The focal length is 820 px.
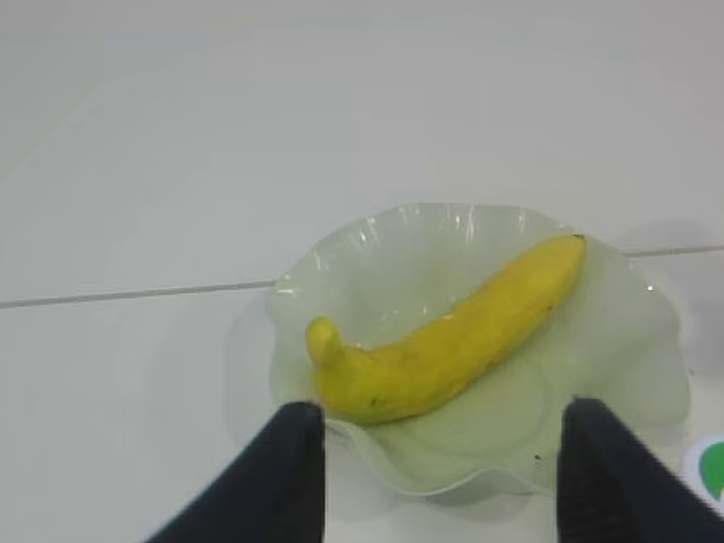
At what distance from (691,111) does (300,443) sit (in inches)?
28.05

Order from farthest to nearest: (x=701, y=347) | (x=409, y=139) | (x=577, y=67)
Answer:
(x=577, y=67) > (x=409, y=139) > (x=701, y=347)

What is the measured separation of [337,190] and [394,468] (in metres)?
0.270

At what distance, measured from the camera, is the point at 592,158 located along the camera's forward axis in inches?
26.07

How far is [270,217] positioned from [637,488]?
1.696ft

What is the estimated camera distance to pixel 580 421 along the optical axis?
0.354ft

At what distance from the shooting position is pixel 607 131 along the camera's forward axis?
69.6 cm

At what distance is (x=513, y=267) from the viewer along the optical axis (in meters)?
0.470

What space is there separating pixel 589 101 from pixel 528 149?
11.3cm

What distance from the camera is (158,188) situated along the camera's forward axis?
2.033ft

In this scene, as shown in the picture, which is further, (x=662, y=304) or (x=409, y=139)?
(x=409, y=139)

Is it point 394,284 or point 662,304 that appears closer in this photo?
point 662,304

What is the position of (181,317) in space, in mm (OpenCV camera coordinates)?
(-109, 28, 512)

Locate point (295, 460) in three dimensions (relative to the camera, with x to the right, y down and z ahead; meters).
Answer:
(-0.008, 0.022, 0.100)

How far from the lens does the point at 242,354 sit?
1.599ft

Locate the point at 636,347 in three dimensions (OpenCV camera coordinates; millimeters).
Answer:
(149, 41, 439)

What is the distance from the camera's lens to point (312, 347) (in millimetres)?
375

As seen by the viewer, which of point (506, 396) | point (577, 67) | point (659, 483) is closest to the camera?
point (659, 483)

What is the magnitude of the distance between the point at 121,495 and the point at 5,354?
0.420ft

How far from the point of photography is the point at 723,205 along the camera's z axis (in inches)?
24.10

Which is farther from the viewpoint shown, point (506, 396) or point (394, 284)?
point (394, 284)

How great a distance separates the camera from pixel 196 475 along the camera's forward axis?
1.388 ft

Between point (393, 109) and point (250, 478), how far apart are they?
25.47 inches
